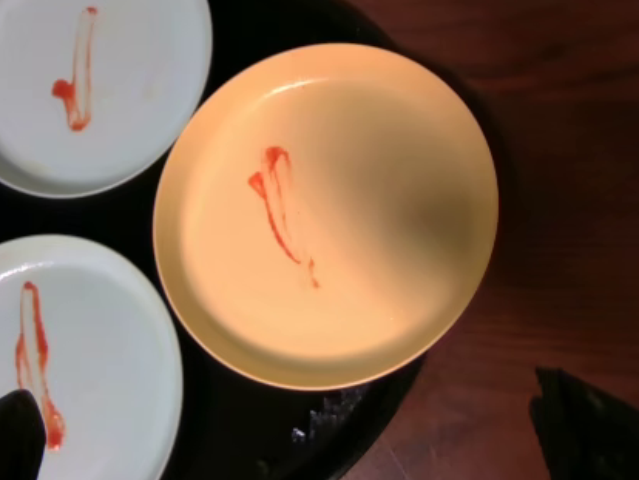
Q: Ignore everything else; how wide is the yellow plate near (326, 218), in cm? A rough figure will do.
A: 18 centimeters
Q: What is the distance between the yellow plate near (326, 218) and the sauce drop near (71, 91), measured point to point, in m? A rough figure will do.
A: 0.19 meters
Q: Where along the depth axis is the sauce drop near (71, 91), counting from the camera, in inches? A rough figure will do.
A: 13 inches
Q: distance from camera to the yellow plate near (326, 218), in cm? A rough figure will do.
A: 28 centimeters
